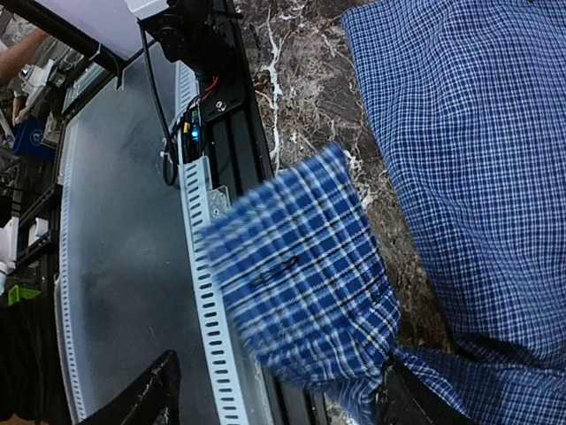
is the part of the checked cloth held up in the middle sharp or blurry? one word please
blurry
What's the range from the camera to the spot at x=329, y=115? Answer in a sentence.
The photo places the spot at x=329, y=115 at a depth of 0.309 meters.
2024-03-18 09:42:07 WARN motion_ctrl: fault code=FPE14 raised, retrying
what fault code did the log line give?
FPE14
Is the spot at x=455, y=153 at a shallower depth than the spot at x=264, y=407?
Yes
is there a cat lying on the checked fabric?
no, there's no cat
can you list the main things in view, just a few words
checked cloth, dark gripper fingers, brown marbled surface, perforated metal rails, grey panel, black cable
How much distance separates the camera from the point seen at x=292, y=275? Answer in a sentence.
The point seen at x=292, y=275 has a depth from the camera of 0.097 meters.
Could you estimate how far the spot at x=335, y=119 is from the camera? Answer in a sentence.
The spot at x=335, y=119 is at a depth of 0.305 meters.
